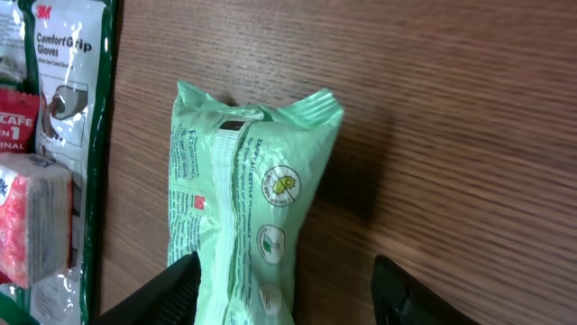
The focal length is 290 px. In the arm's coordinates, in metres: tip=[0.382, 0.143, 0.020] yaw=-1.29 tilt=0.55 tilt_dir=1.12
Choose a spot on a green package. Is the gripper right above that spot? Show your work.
Green package: pixel (251, 149)
Spot straight below the gripper: (288, 265)
Offset right in the image ≈ -0.011 m
Offset up in the image ≈ 0.038 m
Image right, in the arm's axes = (cos(yaw), sin(yaw)) = (cos(-1.29), sin(-1.29)) = (0.277, -0.961)
Image up, in the arm's axes = (-sin(yaw), cos(yaw)) = (0.961, 0.277)
Move = offset right * image right + offset up * image up = -0.011 * (0.277, -0.961) + 0.038 * (0.961, 0.277) = (0.033, 0.021) m
Target = tip + move = (0.382, 0.143) + (0.033, 0.021) = (0.415, 0.164) m
Distance to move = sqrt(0.033^2 + 0.021^2) = 0.039 m
Lined up (within 0.02 m)? 0.039 >= 0.02, so no
